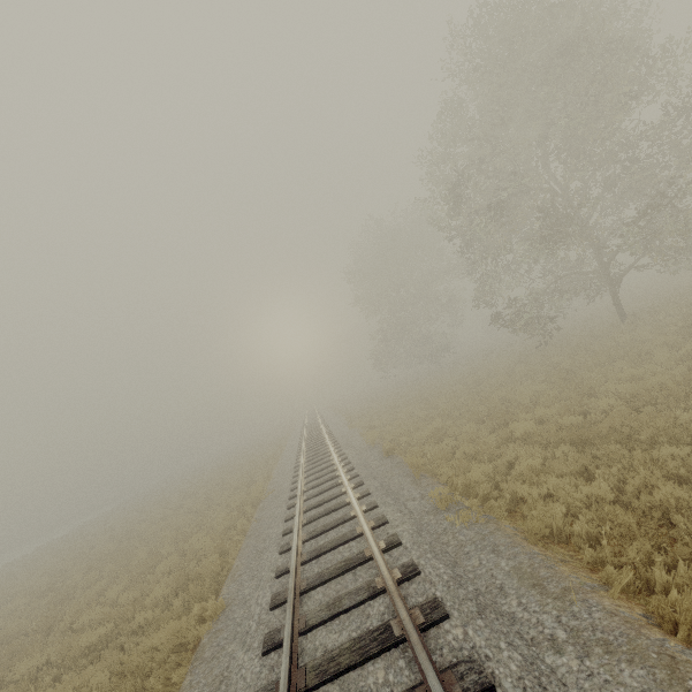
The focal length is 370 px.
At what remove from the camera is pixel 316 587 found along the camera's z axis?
6.18m

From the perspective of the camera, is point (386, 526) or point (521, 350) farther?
point (521, 350)

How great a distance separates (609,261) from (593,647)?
2136 cm

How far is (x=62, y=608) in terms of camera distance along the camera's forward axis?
12.2m

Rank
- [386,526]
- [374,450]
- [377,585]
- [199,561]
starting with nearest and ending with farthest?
[377,585], [386,526], [199,561], [374,450]

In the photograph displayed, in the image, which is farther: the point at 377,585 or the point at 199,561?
the point at 199,561

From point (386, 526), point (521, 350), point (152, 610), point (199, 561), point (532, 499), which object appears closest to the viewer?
point (532, 499)

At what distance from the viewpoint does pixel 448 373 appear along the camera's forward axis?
32.2 m

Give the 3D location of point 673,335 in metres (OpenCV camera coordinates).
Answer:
(12.06, -0.36, 13.87)

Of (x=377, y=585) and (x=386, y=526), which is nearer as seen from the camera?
(x=377, y=585)

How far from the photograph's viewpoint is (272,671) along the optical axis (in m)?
4.66

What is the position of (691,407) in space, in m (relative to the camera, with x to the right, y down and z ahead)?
(7.40, 1.32, 8.03)

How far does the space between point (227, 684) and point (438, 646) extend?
3.18 m

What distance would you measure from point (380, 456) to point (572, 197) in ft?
48.9

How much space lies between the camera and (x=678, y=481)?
5.91m

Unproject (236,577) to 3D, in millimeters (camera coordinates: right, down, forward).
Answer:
(-2565, 5433, 8465)

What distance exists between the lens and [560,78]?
16.3 meters

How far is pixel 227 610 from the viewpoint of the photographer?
7061mm

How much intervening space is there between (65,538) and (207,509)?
26.1m

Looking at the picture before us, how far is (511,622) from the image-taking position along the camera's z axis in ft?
13.4

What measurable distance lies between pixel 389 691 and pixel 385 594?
1.58 metres

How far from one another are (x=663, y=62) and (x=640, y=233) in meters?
6.43

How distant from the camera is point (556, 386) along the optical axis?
42.2ft
